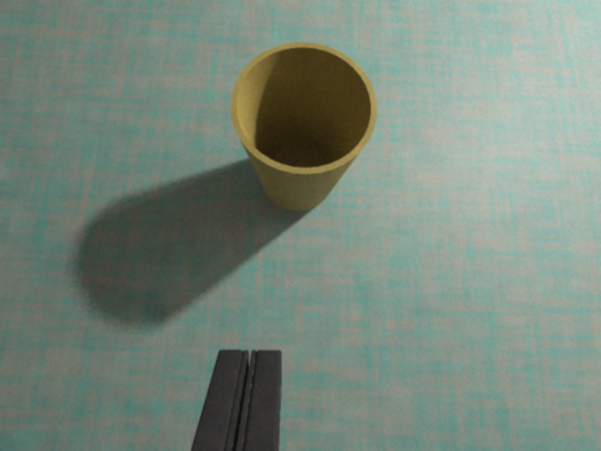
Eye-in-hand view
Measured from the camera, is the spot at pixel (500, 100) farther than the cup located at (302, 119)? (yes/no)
Yes.

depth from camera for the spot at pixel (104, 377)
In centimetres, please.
25.5 cm.

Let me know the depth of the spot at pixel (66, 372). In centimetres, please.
25.5 cm.

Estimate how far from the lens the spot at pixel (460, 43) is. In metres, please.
0.326 m.

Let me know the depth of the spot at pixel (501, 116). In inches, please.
12.2 in.

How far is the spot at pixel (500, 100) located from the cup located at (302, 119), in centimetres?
15.8 cm.

